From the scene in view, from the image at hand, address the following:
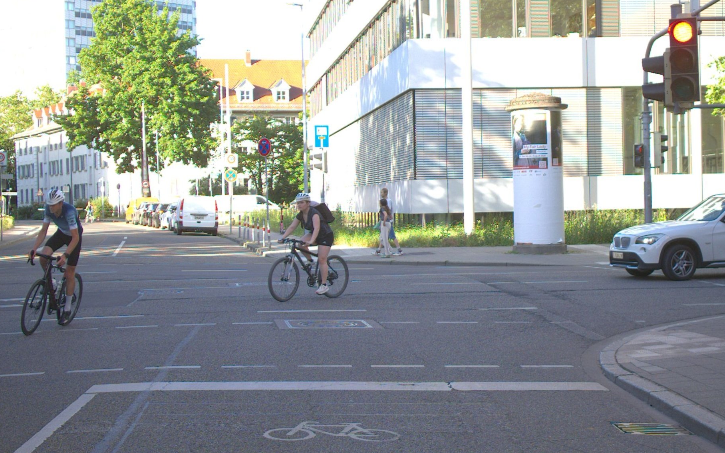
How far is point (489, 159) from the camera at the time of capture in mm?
47267

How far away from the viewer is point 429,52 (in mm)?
46845

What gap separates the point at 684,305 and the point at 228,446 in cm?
1194

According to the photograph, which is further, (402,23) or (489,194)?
(402,23)

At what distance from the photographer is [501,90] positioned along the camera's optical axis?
47.3 meters

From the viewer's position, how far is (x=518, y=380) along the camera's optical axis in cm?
1205

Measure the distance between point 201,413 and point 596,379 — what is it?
3946 millimetres

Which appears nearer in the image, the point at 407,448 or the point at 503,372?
the point at 407,448

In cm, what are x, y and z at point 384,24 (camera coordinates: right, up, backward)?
(96, 868, -5910)

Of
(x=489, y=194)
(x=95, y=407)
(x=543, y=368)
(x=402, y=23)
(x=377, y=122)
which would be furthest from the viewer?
(x=377, y=122)

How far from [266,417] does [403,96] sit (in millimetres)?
42041

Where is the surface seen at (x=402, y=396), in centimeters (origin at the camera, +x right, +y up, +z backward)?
(33, -137, -1105)

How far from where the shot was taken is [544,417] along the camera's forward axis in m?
10.0

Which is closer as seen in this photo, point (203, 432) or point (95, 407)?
point (203, 432)

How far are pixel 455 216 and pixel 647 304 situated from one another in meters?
28.7

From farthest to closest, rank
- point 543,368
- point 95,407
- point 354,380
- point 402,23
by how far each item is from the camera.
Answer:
point 402,23, point 543,368, point 354,380, point 95,407

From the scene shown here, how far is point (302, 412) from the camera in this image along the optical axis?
1009 cm

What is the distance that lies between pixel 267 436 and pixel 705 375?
443cm

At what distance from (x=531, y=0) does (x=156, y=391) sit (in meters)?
42.9

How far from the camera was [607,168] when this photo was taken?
47.8m

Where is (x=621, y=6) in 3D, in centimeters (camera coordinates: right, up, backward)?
(904, 762, -4774)

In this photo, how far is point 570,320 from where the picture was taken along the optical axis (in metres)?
17.3

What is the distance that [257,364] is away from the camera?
12979 mm
